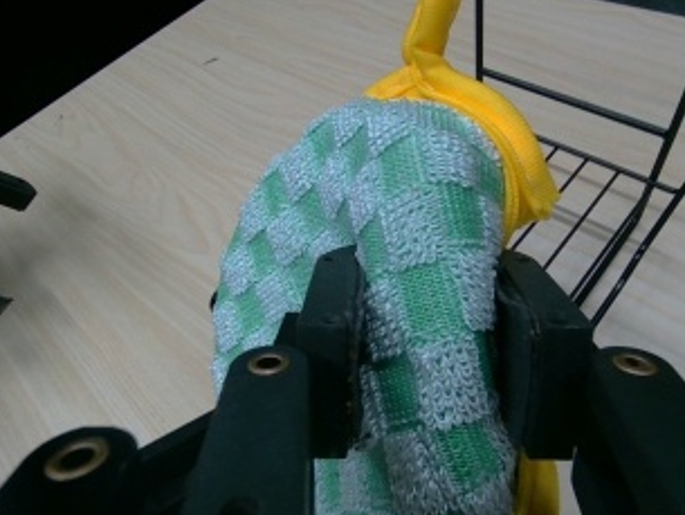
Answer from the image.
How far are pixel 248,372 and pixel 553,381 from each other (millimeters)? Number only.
44

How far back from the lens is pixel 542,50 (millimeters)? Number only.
364

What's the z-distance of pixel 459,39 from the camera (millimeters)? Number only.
399

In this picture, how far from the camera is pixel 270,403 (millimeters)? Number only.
62

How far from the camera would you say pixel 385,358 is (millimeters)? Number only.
83

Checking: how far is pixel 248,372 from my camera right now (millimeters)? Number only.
68

